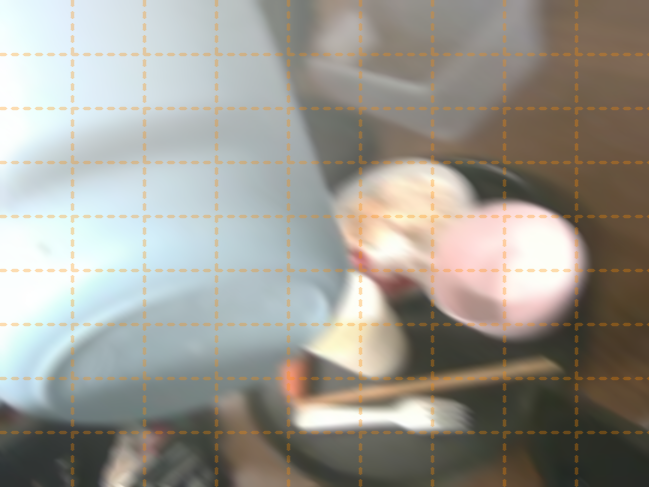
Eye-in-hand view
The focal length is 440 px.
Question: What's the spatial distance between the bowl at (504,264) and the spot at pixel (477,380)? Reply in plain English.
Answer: The bowl at (504,264) and the spot at pixel (477,380) are 11.2 centimetres apart.

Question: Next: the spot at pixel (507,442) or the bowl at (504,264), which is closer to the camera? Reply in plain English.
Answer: In this photo, of the spot at pixel (507,442) and the bowl at (504,264), the one closer to the camera is the spot at pixel (507,442).

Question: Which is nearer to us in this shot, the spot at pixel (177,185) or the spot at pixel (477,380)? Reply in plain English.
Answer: In the comparison between the spot at pixel (177,185) and the spot at pixel (477,380), the closer to the camera is the spot at pixel (177,185).

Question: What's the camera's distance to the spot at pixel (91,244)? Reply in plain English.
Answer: The estimated depth of the spot at pixel (91,244) from the camera is 6.4 centimetres.

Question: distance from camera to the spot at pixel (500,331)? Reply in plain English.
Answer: The spot at pixel (500,331) sits 33.9 centimetres from the camera.

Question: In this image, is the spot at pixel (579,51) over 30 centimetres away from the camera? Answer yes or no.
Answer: Yes

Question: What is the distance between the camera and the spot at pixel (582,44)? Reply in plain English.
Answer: The depth of the spot at pixel (582,44) is 52.5 centimetres.

